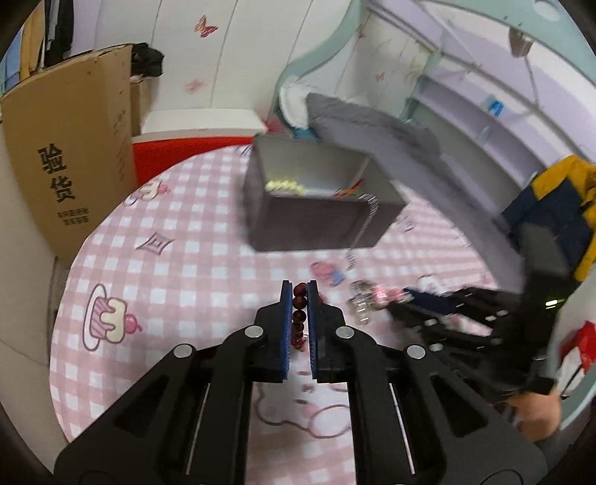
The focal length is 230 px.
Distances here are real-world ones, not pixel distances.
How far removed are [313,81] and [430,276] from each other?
138.7cm

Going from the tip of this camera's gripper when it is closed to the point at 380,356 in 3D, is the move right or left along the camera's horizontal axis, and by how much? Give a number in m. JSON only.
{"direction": "right", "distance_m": 0.026}

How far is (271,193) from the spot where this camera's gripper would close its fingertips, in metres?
0.067

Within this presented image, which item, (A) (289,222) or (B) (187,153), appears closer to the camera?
(A) (289,222)

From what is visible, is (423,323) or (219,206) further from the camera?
(219,206)

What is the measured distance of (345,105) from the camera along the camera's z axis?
114.6cm

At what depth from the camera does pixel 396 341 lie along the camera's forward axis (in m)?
0.175

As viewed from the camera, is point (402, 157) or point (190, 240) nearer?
point (190, 240)

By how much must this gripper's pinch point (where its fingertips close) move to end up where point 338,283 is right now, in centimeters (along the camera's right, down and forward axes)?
(3.5, 1.4, 7.1)

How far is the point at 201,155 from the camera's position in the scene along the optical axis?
269 millimetres

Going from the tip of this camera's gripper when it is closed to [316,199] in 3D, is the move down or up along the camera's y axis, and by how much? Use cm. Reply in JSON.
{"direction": "up", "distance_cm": 5.7}

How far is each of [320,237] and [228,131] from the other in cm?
99.0

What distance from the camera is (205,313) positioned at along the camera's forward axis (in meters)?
0.147

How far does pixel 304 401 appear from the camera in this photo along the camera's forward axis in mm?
124

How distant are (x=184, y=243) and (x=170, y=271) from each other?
1.15 inches

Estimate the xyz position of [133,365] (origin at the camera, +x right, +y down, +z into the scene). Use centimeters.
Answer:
(-11.0, 8.9, 10.2)

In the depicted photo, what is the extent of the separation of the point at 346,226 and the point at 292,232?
0.049 metres

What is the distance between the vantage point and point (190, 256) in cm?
17.4

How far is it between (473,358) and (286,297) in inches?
5.55

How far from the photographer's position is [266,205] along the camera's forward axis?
0.161 meters

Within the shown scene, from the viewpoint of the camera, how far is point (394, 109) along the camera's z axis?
160.2cm

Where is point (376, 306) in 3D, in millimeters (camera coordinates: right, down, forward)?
(70, 70, 195)

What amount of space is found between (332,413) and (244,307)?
10.2 cm

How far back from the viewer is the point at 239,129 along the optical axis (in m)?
1.017

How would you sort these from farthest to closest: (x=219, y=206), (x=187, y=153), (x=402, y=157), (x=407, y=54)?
(x=407, y=54)
(x=402, y=157)
(x=187, y=153)
(x=219, y=206)

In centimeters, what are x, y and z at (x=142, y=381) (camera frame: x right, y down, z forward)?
(-4.8, 4.6, 4.6)

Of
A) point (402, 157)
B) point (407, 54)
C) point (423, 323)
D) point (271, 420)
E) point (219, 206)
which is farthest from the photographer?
point (407, 54)
